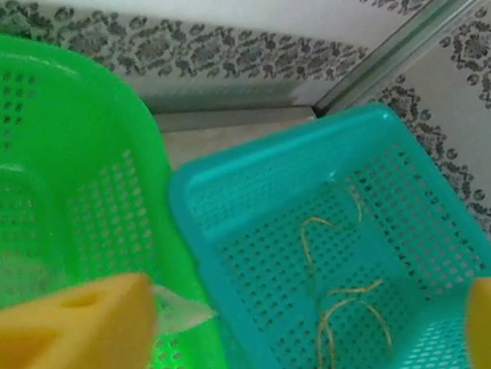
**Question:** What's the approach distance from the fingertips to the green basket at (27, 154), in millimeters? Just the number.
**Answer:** 239

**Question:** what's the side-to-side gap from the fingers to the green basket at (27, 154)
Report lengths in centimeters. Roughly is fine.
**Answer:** 20 left

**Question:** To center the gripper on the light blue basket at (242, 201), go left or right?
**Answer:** left

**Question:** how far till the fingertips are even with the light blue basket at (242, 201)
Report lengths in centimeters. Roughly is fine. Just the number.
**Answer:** 30

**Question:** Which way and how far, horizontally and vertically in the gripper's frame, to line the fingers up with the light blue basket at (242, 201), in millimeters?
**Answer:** 57 left, 191 down

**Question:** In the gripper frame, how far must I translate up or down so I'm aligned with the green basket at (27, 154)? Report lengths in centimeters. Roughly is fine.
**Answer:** 11 down

